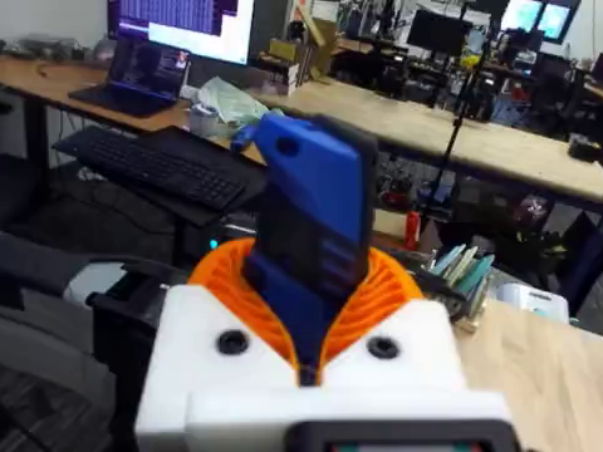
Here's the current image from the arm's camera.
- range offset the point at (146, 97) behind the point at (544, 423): 1056 mm.
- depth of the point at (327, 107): 2137 mm.
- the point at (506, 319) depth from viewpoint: 811 mm.
